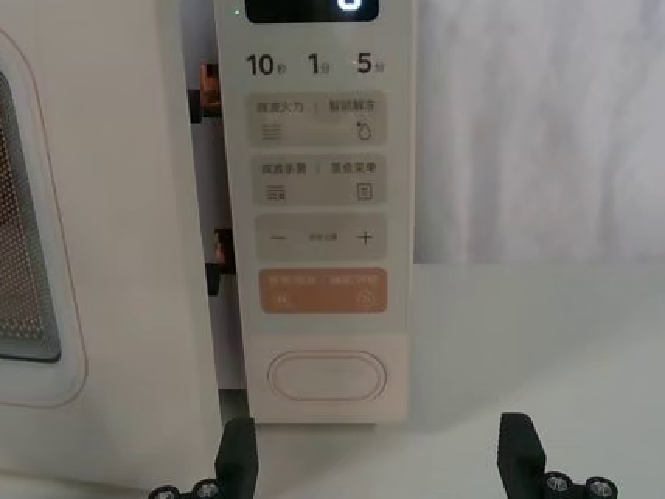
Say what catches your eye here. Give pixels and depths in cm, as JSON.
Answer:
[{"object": "keypad panel", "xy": [314, 165], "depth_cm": 25.9}, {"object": "plain cream oval button", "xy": [327, 378], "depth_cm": 29.9}]

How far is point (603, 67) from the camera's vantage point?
534 millimetres

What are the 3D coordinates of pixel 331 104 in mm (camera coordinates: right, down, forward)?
(0, -59, 250)

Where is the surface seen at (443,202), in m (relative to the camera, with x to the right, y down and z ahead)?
(0.108, -0.045, 0.592)

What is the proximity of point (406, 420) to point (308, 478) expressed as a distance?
0.217ft

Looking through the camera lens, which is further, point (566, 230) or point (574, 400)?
point (566, 230)

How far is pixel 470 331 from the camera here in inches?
16.35

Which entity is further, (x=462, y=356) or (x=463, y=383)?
(x=462, y=356)

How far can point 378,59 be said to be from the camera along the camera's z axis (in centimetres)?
24.2

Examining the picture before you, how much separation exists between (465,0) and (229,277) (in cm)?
36.1

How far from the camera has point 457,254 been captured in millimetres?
610

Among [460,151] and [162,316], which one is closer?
[162,316]

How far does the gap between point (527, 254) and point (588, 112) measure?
0.147 m

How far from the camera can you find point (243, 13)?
0.238m

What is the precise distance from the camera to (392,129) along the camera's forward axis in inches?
9.94

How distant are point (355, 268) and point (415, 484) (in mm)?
107

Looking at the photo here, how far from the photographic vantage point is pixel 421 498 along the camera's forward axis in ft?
0.922

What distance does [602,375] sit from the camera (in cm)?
36.6
